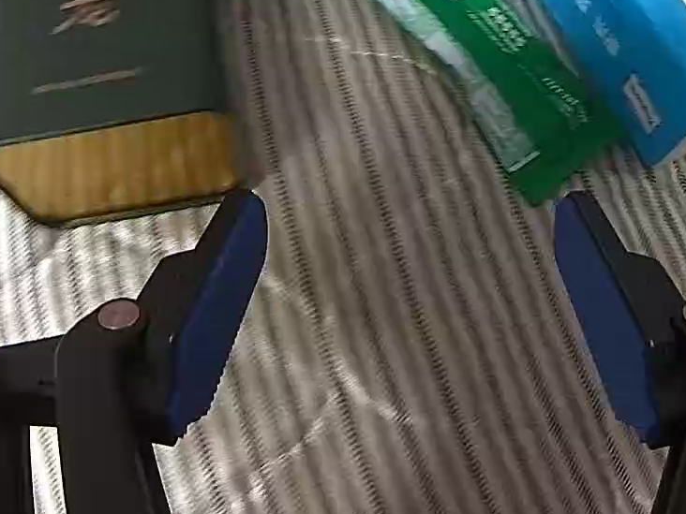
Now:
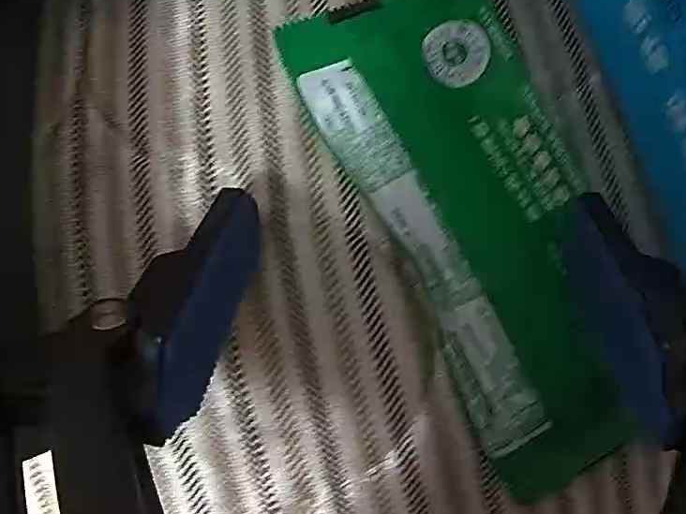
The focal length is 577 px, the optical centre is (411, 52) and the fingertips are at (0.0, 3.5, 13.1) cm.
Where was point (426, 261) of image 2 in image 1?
[456, 71]
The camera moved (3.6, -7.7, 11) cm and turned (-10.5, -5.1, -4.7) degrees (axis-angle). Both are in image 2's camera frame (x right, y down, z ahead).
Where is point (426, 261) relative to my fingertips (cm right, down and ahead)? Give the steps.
Match in image 1: (456, 71)
Lens distortion: small
Corrected for the turn = (456, 71) rotated by (10.5, 5.1, 4.7) degrees = (512, -30)
Disparity in y = -30 - 261 = -291 px
Pixels from centre = -30 - 52 = -82 px
Depth = (focal length * move down - pixels from centre * move ahead) / disparity = (577 * (-7.7) - (-82) * 11) / (-291) = (-4442.9 - (-902)) / (-291) = -3540.9 / (-291) = 12.2 cm
Right of the camera: about 0.3 cm
Down from the camera: about 4.6 cm
From the fingertips = (right, down, depth) - fingertips = (0.3, 4.6, 12.2) - (0.0, 3.5, 13.1) = (0.3, 1.1, -0.9) cm
Between the fingers? yes
